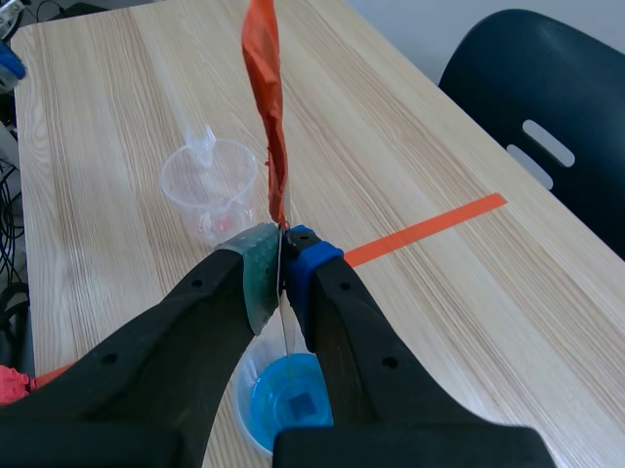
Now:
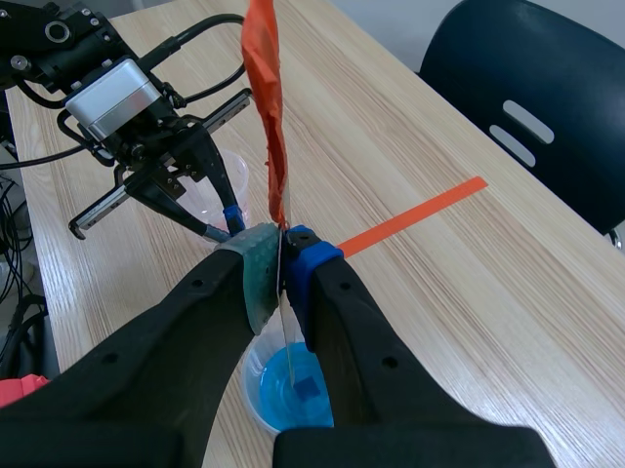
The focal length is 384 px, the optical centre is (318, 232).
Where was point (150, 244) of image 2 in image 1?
[147, 236]
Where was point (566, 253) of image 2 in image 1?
[588, 280]
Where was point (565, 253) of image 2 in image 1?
[587, 280]
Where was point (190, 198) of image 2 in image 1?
[194, 192]
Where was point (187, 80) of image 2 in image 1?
[201, 73]
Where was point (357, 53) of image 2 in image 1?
[377, 59]
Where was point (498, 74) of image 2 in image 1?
[520, 92]
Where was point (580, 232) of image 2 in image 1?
[603, 259]
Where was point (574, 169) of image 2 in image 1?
[594, 194]
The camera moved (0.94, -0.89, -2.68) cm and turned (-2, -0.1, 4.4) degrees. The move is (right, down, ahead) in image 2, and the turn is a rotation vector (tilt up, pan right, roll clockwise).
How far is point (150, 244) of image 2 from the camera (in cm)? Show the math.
Same point in image 1: (147, 236)
Lens distortion: small
Corrected for the turn = (147, 236) rotated by (2, 0.1, -4.4) degrees = (148, 236)
Shift in y = 236 - 244 = -8 px, too small to triangulate
Depth ≈ 45.4 cm
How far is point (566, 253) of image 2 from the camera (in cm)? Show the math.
Same point in image 1: (588, 280)
Lens distortion: small
Corrected for the turn = (588, 280) rotated by (2, 0.1, -4.4) degrees = (591, 246)
Shift in x = 591 - 566 = 25 px
Pixels from centre = 591 - 318 = 273 px
Depth = (focal length * move right - pixels from centre * move ahead) / shift = (384 * 0.94 - 273 * (-2.68)) / 25 = (360.96 - (-731.64)) / 25 = 1092.6 / 25 = 43.7 cm
